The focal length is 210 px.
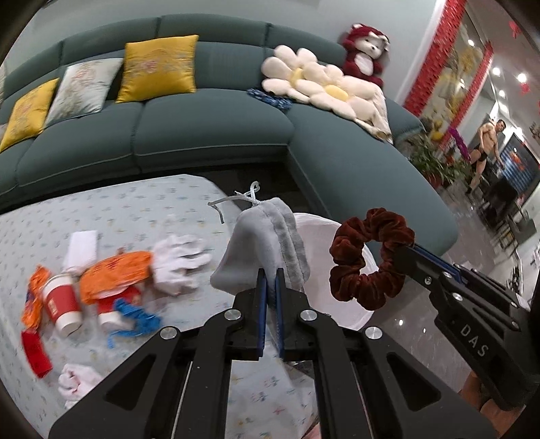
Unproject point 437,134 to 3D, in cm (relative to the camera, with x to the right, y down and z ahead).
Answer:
(198.1, -100.1, 172.0)

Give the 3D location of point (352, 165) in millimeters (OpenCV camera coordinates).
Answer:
(317, -206, 740)

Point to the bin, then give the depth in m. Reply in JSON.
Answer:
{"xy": [321, 244], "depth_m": 0.457}

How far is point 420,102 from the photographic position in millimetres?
1300

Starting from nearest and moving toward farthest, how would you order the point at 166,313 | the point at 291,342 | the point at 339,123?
the point at 291,342
the point at 166,313
the point at 339,123

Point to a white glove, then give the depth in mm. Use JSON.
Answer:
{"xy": [178, 261], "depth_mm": 309}

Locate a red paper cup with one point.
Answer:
(61,305)

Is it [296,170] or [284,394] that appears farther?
[296,170]

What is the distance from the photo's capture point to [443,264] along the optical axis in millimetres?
105

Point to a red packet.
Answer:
[36,349]

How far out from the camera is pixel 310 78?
43.88 inches

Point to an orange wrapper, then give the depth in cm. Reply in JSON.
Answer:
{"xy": [114, 274], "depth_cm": 22.6}

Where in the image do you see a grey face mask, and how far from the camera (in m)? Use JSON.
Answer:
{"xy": [260, 247], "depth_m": 0.119}

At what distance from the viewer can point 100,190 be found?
36.7 centimetres

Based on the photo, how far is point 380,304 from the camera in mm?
143

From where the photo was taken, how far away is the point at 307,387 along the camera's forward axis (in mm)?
281

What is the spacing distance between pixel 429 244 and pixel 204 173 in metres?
1.128

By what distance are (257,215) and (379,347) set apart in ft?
0.304

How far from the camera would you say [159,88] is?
79.1 centimetres

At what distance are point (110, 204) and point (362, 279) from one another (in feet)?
1.539

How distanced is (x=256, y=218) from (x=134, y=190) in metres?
0.405

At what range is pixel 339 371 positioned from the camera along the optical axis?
4.8 centimetres

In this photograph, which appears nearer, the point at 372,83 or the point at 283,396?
the point at 283,396
